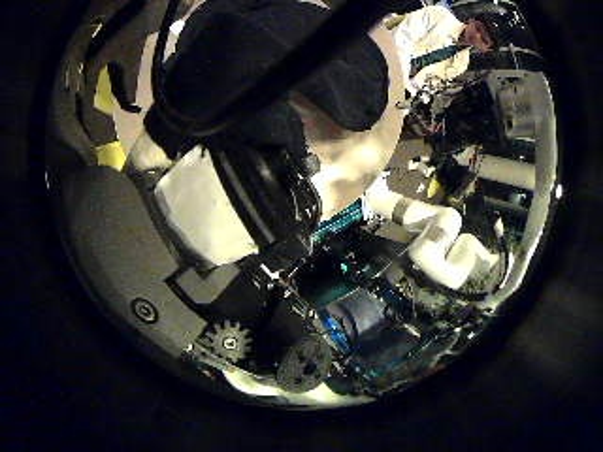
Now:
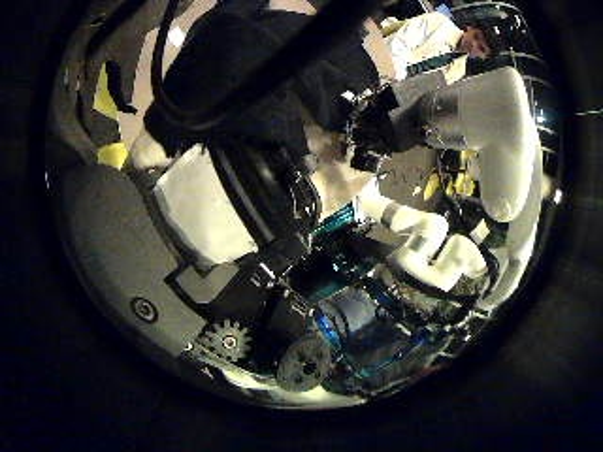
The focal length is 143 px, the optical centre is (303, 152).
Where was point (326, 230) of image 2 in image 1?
[334, 229]
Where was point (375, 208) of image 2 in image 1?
[385, 204]
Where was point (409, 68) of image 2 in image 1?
[413, 61]
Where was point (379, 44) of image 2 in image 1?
[384, 35]
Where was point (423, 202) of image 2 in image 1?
[427, 199]
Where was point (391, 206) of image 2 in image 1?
[402, 201]
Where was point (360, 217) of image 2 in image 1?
[370, 214]
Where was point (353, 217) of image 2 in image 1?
[361, 214]
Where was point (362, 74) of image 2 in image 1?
[369, 65]
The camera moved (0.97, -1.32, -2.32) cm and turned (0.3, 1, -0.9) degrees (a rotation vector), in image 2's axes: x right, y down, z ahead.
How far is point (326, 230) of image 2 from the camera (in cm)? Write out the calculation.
Match in image 1: (334, 229)
Lens distortion: too large to triangulate
Estimated depth ≈ 48.4 cm
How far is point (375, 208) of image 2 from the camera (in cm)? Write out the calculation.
Match in image 1: (385, 204)
Lens distortion: too large to triangulate
Estimated depth ≈ 43.9 cm
